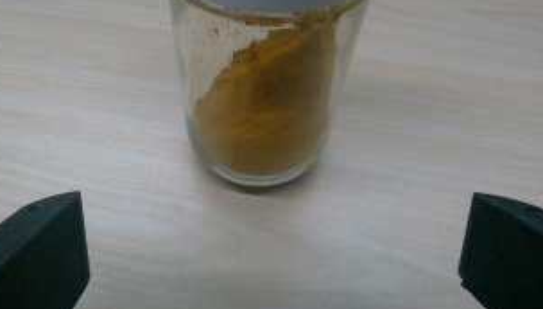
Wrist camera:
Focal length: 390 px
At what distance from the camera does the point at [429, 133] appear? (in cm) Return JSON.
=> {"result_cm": 18}
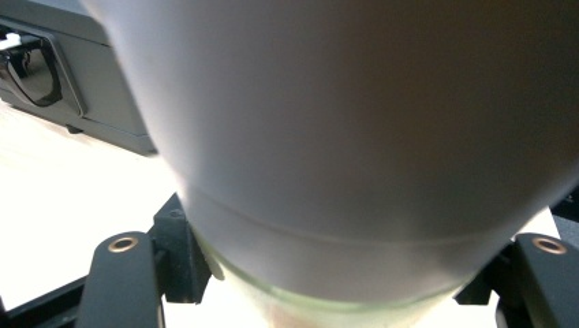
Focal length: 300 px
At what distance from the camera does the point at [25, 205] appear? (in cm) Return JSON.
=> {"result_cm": 22}
